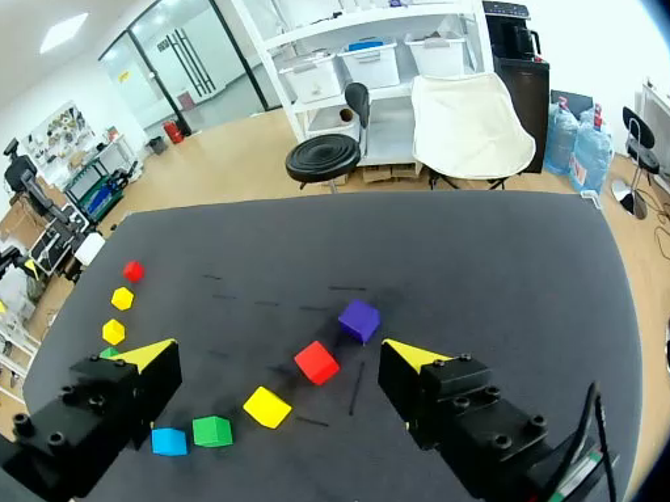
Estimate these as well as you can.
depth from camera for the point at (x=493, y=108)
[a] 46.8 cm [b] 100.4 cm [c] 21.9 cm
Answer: b
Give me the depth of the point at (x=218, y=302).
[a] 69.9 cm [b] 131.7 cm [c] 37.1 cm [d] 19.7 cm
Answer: c
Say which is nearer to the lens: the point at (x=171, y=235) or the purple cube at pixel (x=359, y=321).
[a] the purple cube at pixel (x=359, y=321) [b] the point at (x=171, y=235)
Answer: a
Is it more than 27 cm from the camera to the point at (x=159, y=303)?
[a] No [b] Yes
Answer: b
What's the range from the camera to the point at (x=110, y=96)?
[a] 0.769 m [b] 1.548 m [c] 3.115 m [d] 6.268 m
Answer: c
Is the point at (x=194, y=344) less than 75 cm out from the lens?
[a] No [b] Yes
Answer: b
